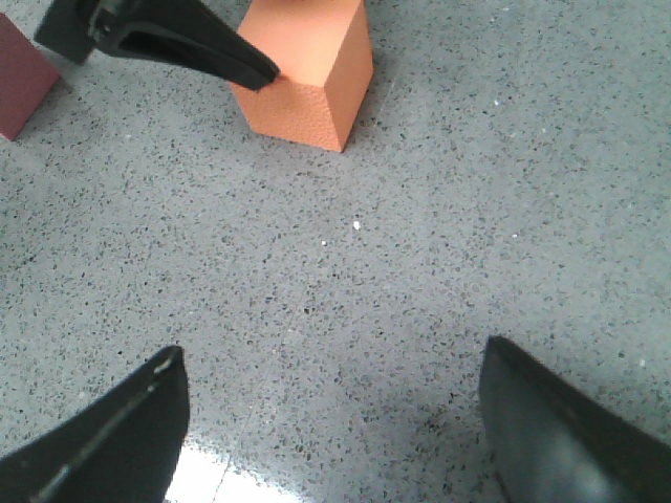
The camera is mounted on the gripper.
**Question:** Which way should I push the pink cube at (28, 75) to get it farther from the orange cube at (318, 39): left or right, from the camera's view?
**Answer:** left

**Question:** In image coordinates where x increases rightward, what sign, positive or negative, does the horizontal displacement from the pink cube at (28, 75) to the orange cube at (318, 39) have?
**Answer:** positive

